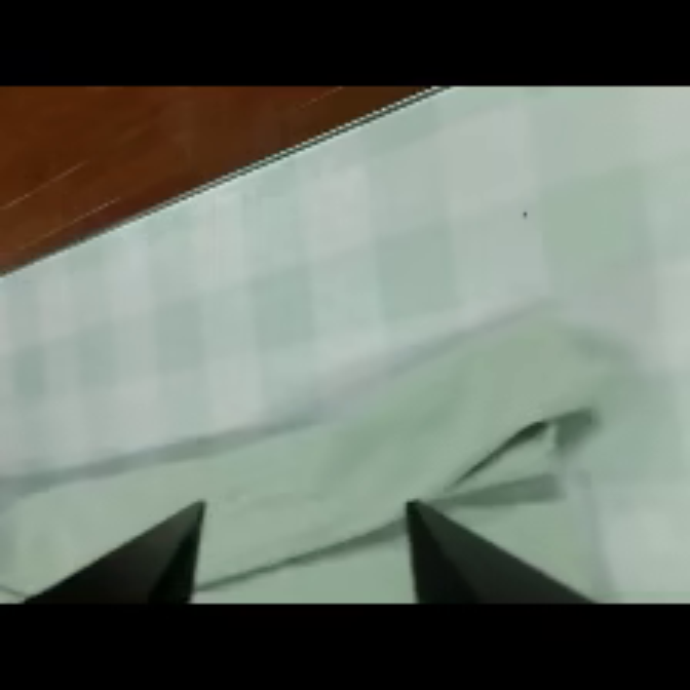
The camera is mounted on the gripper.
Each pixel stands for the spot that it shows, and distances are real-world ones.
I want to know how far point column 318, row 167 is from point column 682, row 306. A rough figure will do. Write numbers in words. one hundred eighty-four millimetres
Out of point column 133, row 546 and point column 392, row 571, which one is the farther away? point column 392, row 571
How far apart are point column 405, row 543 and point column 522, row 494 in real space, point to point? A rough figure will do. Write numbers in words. fifty-nine millimetres
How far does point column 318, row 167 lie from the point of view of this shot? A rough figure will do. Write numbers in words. three hundred sixty-one millimetres
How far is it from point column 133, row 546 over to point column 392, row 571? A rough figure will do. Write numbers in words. one hundred ninety millimetres
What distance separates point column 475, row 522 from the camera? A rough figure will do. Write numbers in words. three hundred six millimetres
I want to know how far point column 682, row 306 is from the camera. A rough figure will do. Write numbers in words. two hundred sixty millimetres
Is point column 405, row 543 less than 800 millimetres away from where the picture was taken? yep
